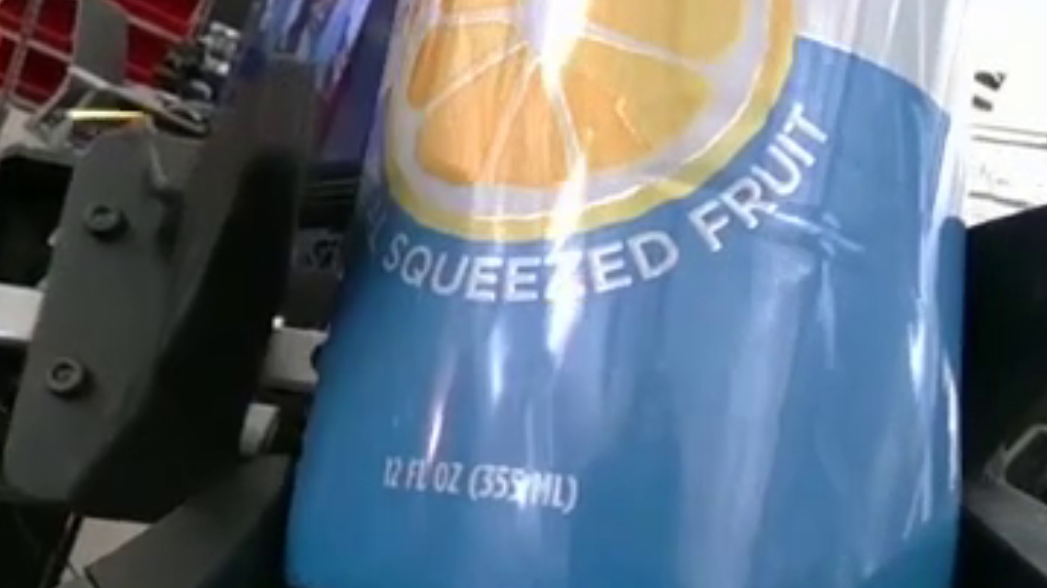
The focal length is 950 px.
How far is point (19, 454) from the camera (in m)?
0.147
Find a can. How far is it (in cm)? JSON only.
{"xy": [627, 498], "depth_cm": 7.6}
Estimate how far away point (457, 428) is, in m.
0.080
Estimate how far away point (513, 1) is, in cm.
8.9
